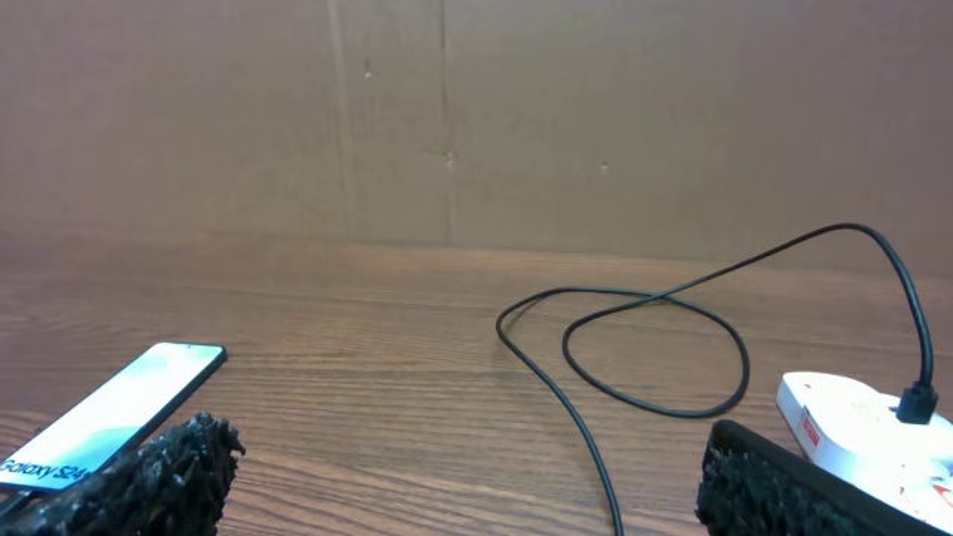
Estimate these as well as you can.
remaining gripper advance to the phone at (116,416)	8.1 in
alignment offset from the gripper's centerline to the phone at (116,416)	left 10.6 in and down 7.1 in
